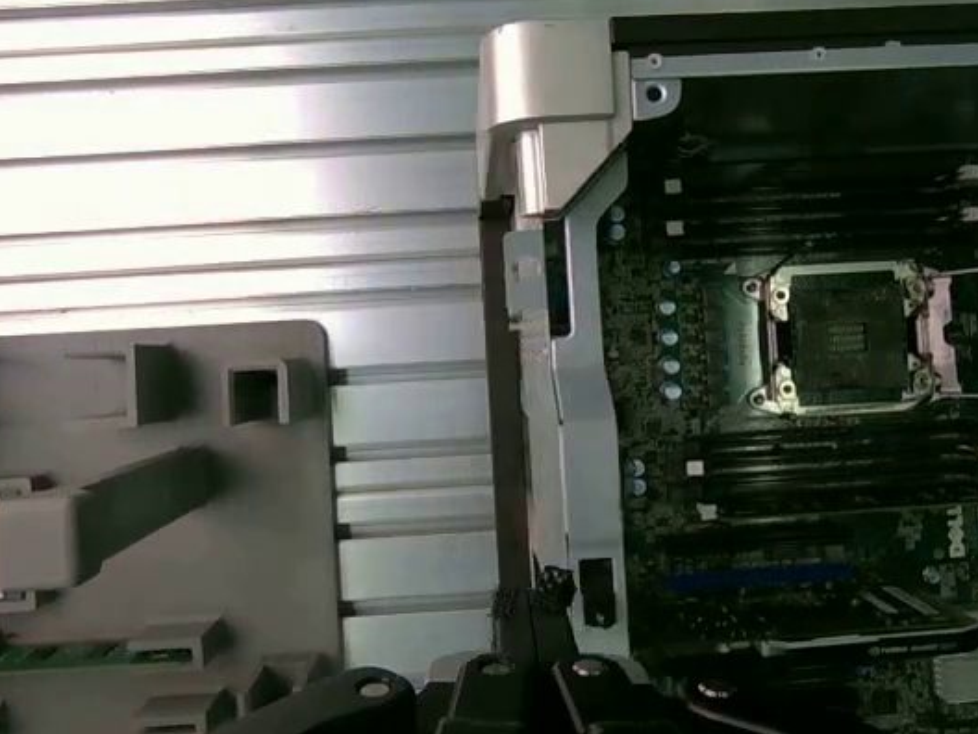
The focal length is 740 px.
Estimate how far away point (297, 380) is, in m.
0.35
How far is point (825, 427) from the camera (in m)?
0.36
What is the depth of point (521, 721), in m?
0.09
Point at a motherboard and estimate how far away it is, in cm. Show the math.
Position in the image: (841, 358)
Endpoints: (837, 158), (837, 699)
Span in the image = 699 − 158 = 541 px
Actual span ≈ 26.9 cm
Depth = focal length × actual span ÷ span in the image = 740 × 26.9 ÷ 541 = 36.8 cm
